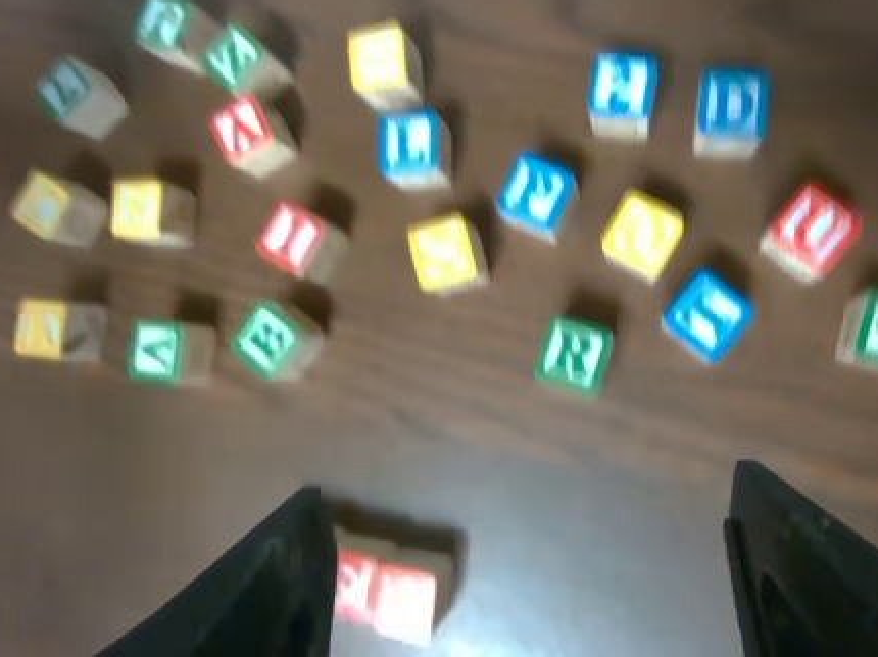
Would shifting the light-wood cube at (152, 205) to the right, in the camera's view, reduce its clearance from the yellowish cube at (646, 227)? Yes.
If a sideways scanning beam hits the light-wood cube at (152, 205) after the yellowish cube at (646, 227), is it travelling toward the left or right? Left.
